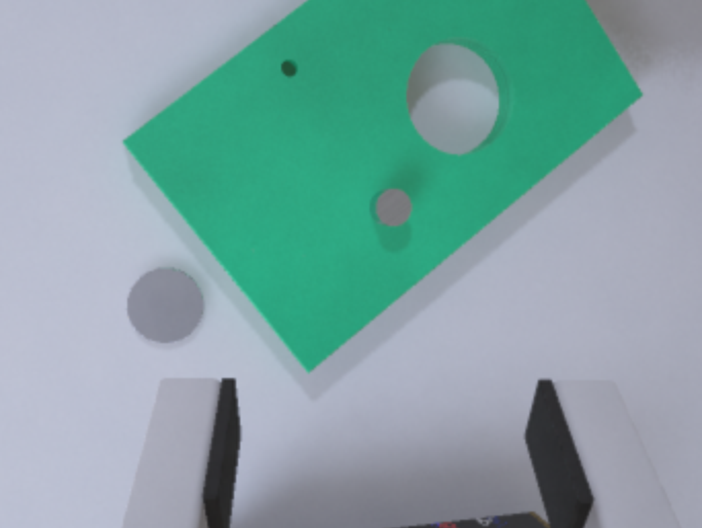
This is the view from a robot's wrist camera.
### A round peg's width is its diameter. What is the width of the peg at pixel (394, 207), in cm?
1

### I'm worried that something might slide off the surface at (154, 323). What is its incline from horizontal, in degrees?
0

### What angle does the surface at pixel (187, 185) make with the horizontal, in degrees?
0

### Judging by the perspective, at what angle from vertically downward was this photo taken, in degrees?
17

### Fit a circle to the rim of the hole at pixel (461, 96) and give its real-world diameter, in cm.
3

